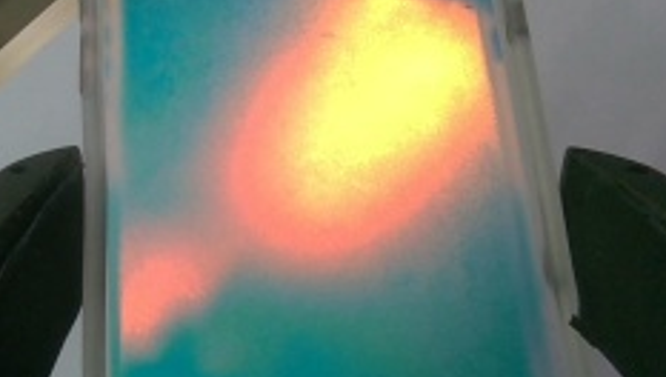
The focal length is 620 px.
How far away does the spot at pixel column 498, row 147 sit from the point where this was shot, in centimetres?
Around 9.1 centimetres.
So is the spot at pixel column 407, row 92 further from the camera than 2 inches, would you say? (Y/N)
Y
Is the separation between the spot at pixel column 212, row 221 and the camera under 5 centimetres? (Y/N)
N
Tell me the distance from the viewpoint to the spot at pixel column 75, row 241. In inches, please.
The camera is 3.3 inches from the spot at pixel column 75, row 241.
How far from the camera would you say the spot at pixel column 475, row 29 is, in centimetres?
It's 9.3 centimetres away.
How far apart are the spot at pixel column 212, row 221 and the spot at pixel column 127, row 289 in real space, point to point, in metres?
Close to 0.015 metres.
